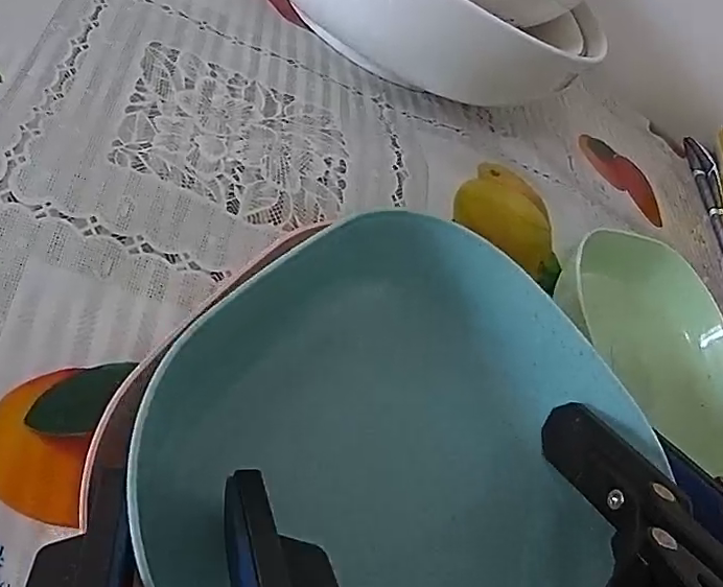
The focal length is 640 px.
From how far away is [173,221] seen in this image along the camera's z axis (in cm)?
18.2

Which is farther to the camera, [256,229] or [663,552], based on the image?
[256,229]

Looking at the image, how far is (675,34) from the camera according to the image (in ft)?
1.471

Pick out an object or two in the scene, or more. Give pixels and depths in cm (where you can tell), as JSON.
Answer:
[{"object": "pink plate", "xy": [111, 425]}, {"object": "blue plate", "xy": [356, 394], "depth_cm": 15.2}]

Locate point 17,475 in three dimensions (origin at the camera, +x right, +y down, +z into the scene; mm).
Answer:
(-76, 42, 126)

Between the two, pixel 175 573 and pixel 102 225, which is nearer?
pixel 175 573

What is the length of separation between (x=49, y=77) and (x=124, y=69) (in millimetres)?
28

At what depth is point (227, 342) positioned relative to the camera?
12.9 centimetres

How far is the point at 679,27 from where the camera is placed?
44.3 cm

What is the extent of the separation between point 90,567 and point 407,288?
0.112 m

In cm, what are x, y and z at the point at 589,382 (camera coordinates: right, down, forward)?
(6.5, 2.3, 17.1)

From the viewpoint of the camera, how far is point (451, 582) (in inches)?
5.88

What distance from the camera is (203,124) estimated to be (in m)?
0.209

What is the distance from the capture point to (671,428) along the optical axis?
11.00 inches

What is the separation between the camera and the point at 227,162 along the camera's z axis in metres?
0.205

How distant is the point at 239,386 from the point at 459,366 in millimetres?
64

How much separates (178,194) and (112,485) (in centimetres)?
11.2

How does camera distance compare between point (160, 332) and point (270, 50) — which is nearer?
point (160, 332)
